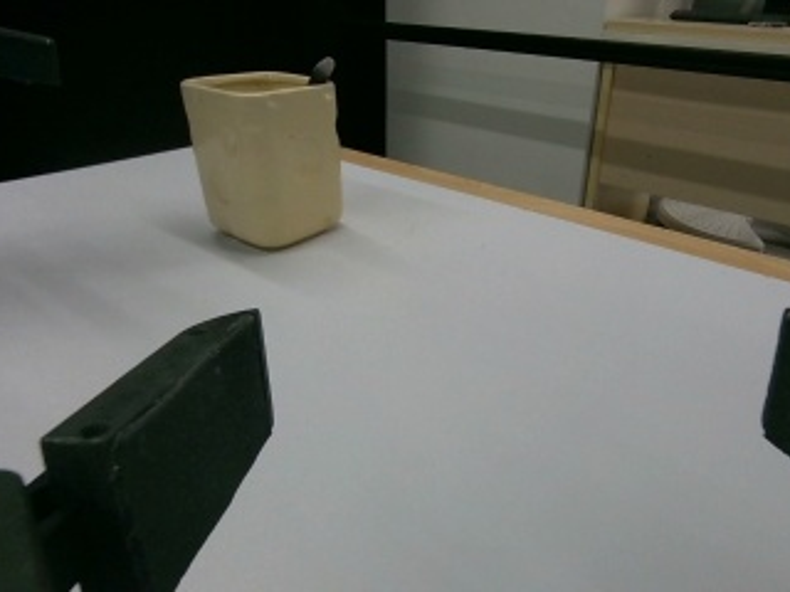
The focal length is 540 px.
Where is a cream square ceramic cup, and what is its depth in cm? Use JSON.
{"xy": [262, 117], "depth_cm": 33.8}
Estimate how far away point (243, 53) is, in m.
1.158
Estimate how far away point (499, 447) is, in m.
0.227
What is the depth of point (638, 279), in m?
0.371
